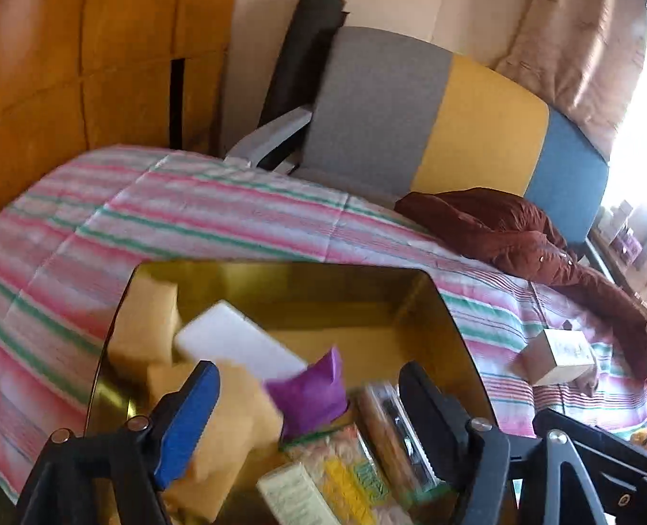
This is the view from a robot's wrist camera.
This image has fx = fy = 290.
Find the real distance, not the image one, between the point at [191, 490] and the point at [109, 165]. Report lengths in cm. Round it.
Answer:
Approx. 54cm.
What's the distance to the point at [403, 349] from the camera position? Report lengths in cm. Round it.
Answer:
Approx. 27cm.
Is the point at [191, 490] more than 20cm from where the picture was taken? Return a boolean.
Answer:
False
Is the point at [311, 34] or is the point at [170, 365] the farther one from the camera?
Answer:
The point at [311, 34].
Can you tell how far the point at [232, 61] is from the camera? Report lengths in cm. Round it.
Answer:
Approx. 104cm.
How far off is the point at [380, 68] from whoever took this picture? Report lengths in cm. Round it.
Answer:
Approx. 77cm.
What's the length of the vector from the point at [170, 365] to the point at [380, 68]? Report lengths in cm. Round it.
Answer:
Approx. 95cm.
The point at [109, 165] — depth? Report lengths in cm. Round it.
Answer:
Approx. 42cm.
